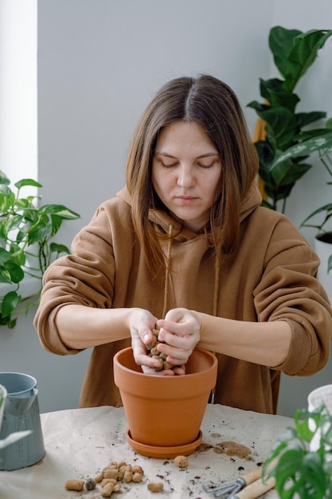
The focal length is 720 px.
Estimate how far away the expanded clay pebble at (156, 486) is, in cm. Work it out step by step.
Endpoints: (147, 487), (163, 487)
True span ~ 2.6 cm
Span in pixels = 163 - 147 = 16 px
Distance = focal length * true span / span in pixels = 720 * 2.6 / 16 = 117.0 cm
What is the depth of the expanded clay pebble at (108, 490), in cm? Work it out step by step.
Endpoints: (107, 482), (107, 497)
True span ~ 2.3 cm
Span in pixels = 497 - 482 = 15 px
Distance = focal length * true span / span in pixels = 720 * 2.3 / 15 = 110.4 cm
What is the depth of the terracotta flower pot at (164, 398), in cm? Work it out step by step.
Endpoints: (193, 351), (192, 452)
True span ~ 17.3 cm
Span in pixels = sqrt((193 - 192)**2 + (452 - 351)**2) = 101 px
Distance = focal length * true span / span in pixels = 720 * 17.3 / 101 = 123.3 cm
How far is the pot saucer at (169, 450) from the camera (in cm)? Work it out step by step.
Endpoints: (127, 441), (201, 442)
True span ~ 13.0 cm
Span in pixels = sqrt((201 - 127)**2 + (442 - 441)**2) = 74 px
Distance = focal length * true span / span in pixels = 720 * 13.0 / 74 = 126.5 cm
